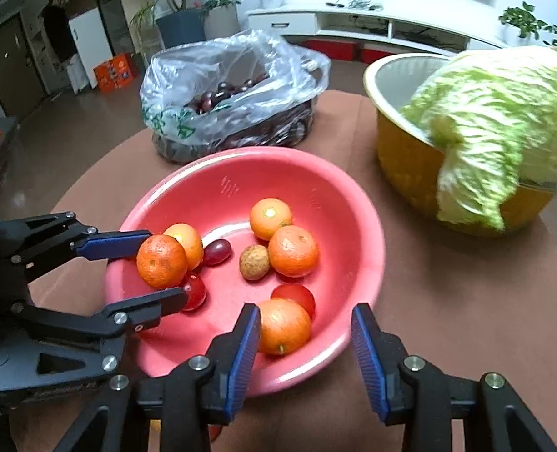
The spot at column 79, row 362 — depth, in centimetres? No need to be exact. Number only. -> 9
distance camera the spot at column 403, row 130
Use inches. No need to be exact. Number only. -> 7
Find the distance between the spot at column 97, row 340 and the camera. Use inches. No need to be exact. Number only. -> 4
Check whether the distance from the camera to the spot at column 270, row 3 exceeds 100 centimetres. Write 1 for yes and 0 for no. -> 1
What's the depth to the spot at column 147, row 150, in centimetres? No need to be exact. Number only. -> 38
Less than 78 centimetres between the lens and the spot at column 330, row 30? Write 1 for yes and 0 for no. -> 0
